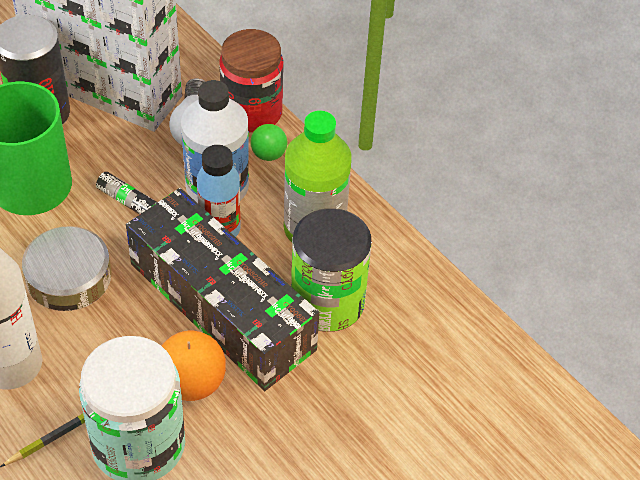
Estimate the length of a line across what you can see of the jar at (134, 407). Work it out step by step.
Actual span ≈ 8.4 cm
Edge pixels: (83, 413), (181, 403)
Apparent span = √((181 - 83)² + (413 - 403)²) = 99 px
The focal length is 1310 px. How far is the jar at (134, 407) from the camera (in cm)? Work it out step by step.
Depth = focal length × actual span / apparent span = 1310 × 8.4 / 99 = 111.2 cm
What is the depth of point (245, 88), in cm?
138.0
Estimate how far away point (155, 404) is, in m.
1.092
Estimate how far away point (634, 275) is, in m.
2.422
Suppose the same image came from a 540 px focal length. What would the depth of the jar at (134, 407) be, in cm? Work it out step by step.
Depth = focal length × actual span / apparent span = 540 × 8.4 / 99 = 45.8 cm
